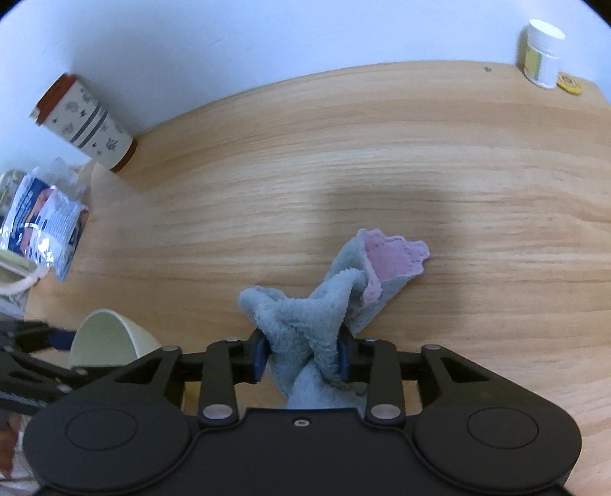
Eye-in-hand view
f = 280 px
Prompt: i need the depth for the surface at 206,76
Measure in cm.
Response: 25.8 cm

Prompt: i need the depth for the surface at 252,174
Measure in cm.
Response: 21.3 cm

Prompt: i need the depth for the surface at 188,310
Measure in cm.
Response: 19.1 cm

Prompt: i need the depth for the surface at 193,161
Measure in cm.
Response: 25.4 cm

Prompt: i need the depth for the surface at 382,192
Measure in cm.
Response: 16.6 cm

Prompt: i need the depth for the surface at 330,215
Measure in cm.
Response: 17.4 cm

